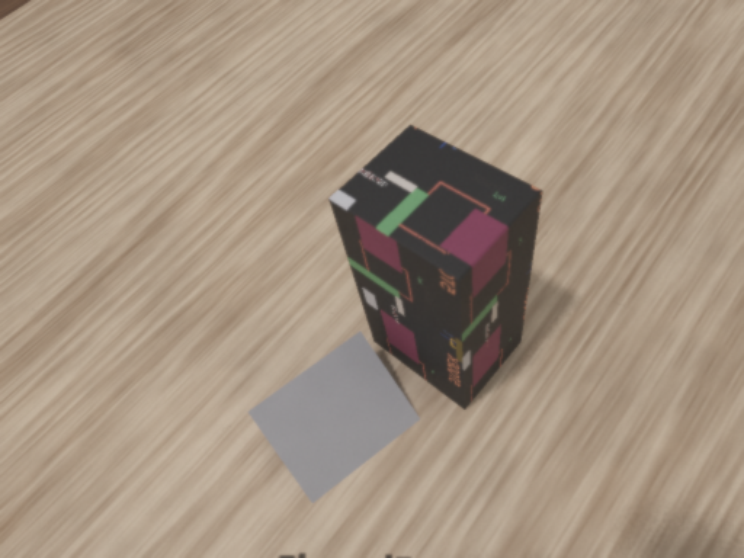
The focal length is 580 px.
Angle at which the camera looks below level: 56 degrees
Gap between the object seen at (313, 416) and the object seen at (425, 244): 1.0 cm
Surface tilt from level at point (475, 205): 0 degrees
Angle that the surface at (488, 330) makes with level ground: 90 degrees
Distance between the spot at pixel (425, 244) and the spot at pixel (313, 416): 13.7 cm
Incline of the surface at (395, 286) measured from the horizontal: 90 degrees
